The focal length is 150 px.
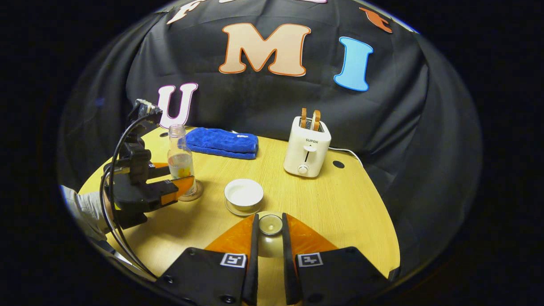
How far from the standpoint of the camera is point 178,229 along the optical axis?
224 mm

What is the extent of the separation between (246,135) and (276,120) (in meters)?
0.164

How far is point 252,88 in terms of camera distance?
1.929 feet

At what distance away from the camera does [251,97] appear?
2.017ft

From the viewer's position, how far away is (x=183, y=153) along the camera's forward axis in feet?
0.799

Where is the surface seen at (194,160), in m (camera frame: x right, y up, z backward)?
(-0.291, -0.030, -0.477)

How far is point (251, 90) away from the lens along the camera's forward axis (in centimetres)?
59.3

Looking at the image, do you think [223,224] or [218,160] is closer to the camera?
[223,224]

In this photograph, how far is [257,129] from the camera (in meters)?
0.712

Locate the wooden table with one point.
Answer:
(350, 201)

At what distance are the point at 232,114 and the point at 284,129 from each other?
272 millimetres

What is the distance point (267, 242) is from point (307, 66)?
655 mm

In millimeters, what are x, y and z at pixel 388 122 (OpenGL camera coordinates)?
(545, 163, -490)

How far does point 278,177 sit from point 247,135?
0.998ft

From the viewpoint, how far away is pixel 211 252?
62 millimetres

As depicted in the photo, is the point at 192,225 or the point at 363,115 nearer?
the point at 192,225

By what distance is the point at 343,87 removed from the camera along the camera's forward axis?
50.0 cm

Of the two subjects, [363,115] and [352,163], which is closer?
[363,115]
